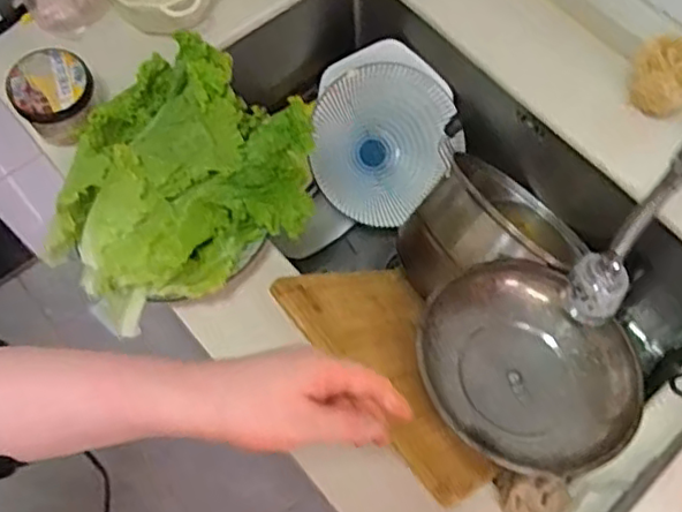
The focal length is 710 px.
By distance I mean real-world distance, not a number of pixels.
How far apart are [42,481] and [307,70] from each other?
991 mm

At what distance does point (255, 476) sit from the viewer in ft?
4.867

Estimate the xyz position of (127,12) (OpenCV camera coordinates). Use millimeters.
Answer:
(-239, -274, 816)

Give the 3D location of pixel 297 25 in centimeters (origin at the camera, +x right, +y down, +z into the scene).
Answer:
(-5.7, -30.6, 95.7)

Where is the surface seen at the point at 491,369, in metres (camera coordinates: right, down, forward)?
(0.150, 0.113, 0.707)

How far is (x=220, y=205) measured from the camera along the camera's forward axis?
69.0 centimetres

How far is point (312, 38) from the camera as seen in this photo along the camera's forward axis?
3.298ft

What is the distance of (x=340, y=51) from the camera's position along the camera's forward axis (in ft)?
3.433

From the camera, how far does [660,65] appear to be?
736mm

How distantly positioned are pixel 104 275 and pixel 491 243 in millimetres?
401

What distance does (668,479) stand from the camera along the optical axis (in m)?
0.610

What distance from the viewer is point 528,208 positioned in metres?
0.901

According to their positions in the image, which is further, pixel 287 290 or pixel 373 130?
pixel 373 130

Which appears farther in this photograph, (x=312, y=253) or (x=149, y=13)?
(x=312, y=253)

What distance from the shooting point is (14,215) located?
4.951 feet

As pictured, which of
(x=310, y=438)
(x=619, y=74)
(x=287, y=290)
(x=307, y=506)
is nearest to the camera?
(x=310, y=438)

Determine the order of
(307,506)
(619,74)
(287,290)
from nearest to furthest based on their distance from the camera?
(287,290) < (619,74) < (307,506)

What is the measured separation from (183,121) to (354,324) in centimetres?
24.7

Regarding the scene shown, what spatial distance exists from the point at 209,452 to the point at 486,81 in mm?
993

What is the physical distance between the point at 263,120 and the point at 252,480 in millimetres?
982

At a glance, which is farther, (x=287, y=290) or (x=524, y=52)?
(x=524, y=52)

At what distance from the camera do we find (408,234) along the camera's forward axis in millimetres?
863

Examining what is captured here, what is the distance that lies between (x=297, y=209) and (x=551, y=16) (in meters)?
0.493
